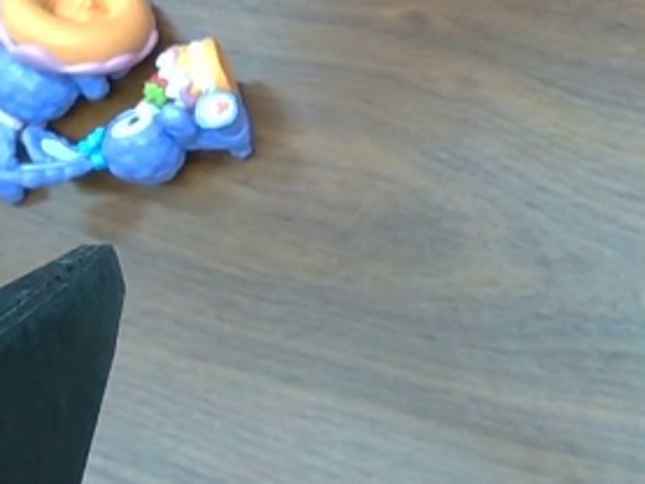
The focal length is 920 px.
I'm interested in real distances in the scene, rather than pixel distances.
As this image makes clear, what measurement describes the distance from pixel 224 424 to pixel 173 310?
0.047m

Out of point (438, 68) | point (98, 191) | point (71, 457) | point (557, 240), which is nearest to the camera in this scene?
point (71, 457)

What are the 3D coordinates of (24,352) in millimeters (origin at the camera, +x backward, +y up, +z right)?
(-116, -13, -36)

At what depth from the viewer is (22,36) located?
13.41 inches

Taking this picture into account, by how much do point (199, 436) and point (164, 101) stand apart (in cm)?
12.3

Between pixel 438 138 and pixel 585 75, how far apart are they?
0.198 ft

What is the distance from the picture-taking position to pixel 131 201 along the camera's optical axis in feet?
1.210

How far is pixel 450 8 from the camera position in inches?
13.90

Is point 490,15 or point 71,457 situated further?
point 490,15

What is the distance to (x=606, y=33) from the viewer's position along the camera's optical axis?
1.107 feet

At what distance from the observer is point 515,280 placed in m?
0.330

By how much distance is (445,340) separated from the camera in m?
0.332

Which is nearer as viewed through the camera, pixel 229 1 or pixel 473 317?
pixel 473 317

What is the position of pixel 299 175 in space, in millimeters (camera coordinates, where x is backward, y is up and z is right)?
(-355, 26, -9)

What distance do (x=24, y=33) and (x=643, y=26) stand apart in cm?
23.2

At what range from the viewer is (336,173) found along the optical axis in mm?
352

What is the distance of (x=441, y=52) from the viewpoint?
351 millimetres

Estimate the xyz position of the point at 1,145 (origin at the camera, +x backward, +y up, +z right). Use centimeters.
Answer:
(-36.4, 3.8, -12.5)

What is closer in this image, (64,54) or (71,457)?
(71,457)

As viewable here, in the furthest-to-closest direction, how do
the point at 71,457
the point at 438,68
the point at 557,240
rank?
the point at 438,68 → the point at 557,240 → the point at 71,457

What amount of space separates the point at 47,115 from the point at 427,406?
0.182 m

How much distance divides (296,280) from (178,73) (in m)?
0.088

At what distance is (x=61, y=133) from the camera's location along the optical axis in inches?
14.80
